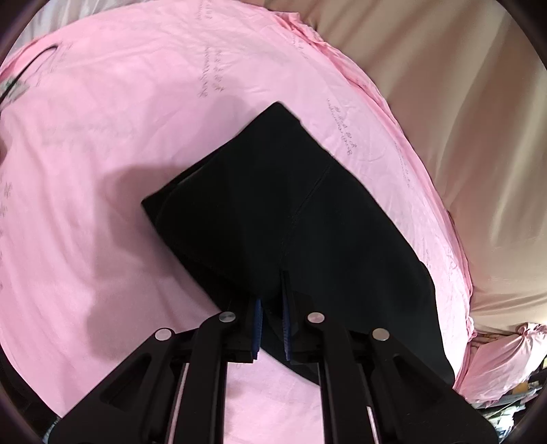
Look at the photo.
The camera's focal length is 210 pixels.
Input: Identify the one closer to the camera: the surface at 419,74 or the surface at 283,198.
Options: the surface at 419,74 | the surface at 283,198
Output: the surface at 283,198
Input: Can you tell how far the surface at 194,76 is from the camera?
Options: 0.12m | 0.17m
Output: 0.17m
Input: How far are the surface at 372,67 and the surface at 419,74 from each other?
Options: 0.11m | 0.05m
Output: 0.11m
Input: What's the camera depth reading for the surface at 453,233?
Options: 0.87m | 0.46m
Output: 0.46m
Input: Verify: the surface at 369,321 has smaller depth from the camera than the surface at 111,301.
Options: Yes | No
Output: No
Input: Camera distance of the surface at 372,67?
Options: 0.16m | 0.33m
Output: 0.33m
